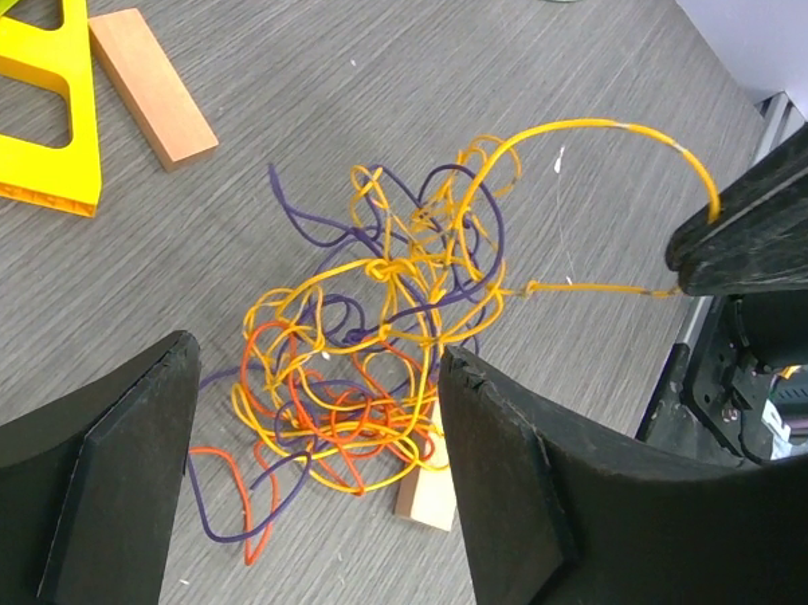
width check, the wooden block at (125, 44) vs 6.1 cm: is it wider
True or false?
False.

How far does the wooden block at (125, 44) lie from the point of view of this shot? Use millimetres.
The camera is 263 mm from the wooden block at (125, 44).

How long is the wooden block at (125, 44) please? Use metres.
Around 0.076 m, longest side.

